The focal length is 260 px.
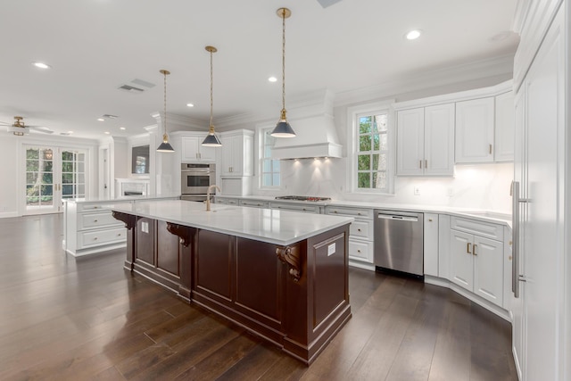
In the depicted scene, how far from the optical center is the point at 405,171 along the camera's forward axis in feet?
12.4

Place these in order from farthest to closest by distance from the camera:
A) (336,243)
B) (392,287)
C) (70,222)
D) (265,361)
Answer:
(70,222) > (392,287) > (336,243) > (265,361)

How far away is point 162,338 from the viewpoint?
2170mm

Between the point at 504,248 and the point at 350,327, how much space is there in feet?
5.66

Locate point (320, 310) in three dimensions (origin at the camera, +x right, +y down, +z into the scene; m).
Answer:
(0.29, 0.98, 2.11)

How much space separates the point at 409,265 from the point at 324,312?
1872mm

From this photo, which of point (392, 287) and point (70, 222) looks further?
point (70, 222)

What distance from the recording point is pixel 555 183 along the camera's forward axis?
101cm

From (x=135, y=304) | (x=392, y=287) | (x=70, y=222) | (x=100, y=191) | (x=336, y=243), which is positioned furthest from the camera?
(x=100, y=191)

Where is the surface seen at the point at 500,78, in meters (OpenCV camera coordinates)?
(2.75, -1.44, 3.33)

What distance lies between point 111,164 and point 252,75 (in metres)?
8.36

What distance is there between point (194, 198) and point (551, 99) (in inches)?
237

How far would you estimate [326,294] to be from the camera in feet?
7.21

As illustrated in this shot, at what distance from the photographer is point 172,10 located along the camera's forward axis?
7.73 ft

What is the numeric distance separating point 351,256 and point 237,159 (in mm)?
3385

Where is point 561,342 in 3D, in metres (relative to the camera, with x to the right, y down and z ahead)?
(0.99, 0.54, 0.93)

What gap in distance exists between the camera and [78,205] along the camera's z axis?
4.38 m

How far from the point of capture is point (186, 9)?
234cm

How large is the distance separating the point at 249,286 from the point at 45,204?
1045 cm

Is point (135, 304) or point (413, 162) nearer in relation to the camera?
point (135, 304)

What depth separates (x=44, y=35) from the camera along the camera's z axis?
2746mm

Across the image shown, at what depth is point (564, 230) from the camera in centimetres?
91

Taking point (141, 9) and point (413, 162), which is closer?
point (141, 9)
